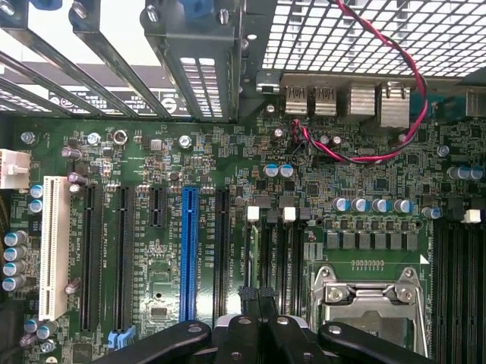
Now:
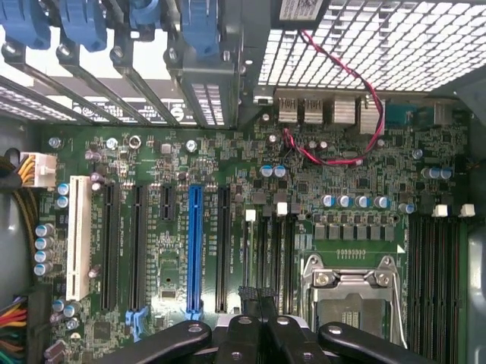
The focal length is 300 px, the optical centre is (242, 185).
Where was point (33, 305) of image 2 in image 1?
[1, 325]
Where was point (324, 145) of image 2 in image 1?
[338, 140]
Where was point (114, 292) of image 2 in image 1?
[96, 309]
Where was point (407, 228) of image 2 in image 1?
[431, 236]
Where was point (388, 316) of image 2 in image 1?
[410, 336]
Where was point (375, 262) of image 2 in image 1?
[395, 274]
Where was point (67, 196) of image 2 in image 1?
[41, 198]
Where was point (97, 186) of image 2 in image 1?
[76, 187]
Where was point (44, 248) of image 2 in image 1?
[14, 259]
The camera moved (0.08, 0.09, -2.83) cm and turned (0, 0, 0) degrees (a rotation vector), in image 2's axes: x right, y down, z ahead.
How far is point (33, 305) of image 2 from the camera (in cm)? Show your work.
Match in image 1: (1, 325)
Lens distortion: small
Corrected for the turn = (1, 325) rotated by (0, 0, 0) degrees = (1, 325)
Disparity in x = 1 - 33 = -32 px
Pixels from centre = 1 - 242 = -241 px
Depth = (focal length * move right - pixels from centre * move ahead) / disparity = (300 * 0.08 - (-241) * (-2.83)) / (-32) = (24 - 682.03) / (-32) = -658.03 / (-32) = 20.6 cm
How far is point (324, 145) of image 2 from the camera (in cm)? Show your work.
Match in image 1: (338, 140)
Lens distortion: small
Corrected for the turn = (338, 140) rotated by (0, 0, 0) degrees = (338, 140)
Disparity in x = 338 - 324 = 14 px
Pixels from centre = 338 - 242 = 96 px
Depth = (focal length * move right - pixels from centre * move ahead) / disparity = (300 * 0.08 - 96 * (-2.83)) / 14 = (24 - (-271.68)) / 14 = 295.68 / 14 = 21.1 cm
